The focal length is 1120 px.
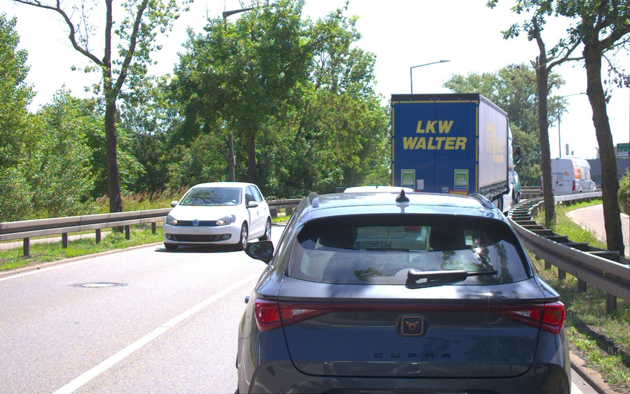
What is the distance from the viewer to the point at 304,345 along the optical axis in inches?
202

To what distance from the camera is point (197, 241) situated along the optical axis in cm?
2421

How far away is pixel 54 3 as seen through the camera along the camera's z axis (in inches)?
1056

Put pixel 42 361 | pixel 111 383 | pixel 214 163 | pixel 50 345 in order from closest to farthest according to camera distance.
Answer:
pixel 111 383
pixel 42 361
pixel 50 345
pixel 214 163

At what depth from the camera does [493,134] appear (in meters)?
33.4

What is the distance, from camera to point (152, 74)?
27.1 m

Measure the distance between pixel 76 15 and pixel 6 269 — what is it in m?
10.9

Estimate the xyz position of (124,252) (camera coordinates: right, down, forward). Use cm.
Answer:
(-384, 120, 2293)

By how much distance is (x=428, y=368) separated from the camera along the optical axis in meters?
4.98

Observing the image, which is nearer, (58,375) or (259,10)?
(58,375)

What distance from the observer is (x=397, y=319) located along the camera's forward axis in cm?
504

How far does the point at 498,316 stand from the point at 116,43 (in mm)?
24562

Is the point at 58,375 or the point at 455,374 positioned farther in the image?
the point at 58,375

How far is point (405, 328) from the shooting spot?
5031 mm

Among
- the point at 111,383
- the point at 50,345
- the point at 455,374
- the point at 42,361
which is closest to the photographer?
the point at 455,374

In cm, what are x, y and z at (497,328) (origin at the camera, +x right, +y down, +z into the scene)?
(83, 61, 505)

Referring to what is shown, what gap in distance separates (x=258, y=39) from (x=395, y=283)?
34.6m

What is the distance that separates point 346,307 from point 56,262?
15.6 m

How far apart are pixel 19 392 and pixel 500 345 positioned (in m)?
4.27

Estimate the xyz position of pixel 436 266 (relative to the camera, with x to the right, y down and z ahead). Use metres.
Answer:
(0.58, 0.34, 5.23)

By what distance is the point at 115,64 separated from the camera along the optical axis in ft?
93.3

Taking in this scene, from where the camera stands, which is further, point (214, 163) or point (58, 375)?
point (214, 163)

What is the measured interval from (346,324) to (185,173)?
1977 inches
